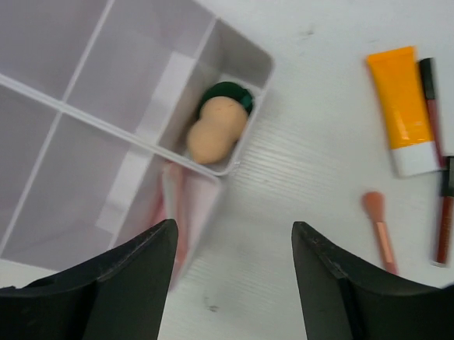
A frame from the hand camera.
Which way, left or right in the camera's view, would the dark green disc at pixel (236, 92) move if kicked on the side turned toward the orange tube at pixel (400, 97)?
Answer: Left.
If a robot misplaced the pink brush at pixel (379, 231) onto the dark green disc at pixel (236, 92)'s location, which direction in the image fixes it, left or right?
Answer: Right.
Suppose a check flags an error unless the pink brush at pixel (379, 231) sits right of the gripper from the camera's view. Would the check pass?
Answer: Yes.
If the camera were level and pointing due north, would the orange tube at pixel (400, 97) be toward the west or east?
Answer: East.
